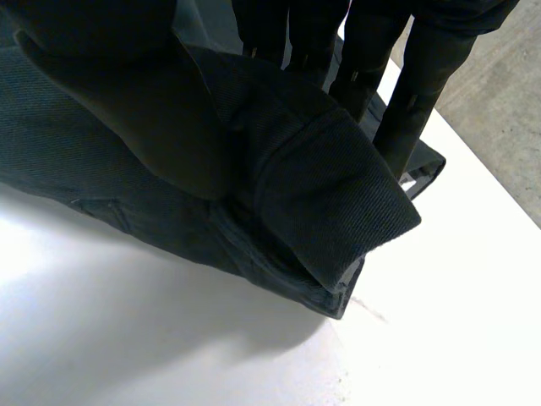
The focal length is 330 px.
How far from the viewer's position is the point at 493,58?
57.7cm

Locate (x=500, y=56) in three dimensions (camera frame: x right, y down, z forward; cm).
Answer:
(40.2, -24.8, 56.8)

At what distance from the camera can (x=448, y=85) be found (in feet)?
2.09

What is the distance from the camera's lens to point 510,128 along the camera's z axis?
22.57 inches

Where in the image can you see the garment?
(322, 187)

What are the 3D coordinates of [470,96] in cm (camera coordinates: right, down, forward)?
(37.7, -19.2, 61.3)

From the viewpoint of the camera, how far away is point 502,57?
56.7cm

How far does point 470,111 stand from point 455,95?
0.04 m

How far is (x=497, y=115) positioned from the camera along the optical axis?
23.02 inches

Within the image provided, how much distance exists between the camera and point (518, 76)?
554 mm

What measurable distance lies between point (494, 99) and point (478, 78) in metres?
0.05

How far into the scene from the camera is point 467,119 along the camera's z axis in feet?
2.04

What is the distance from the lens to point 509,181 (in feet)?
1.92
